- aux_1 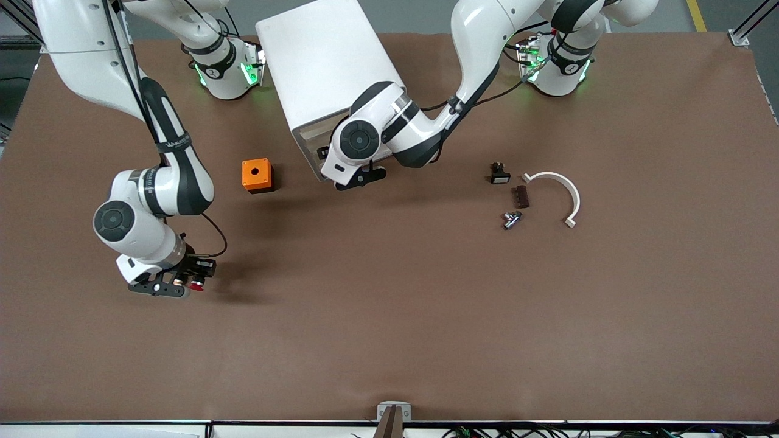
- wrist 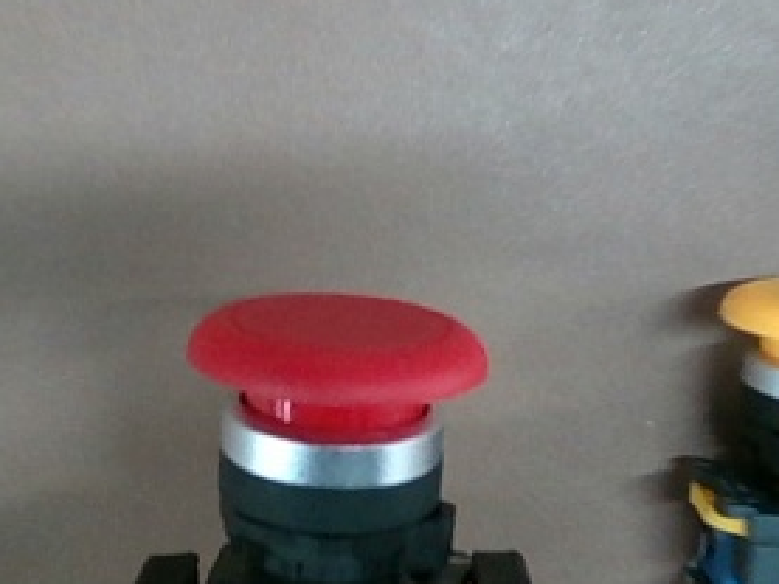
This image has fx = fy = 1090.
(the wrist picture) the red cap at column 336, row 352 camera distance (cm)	13
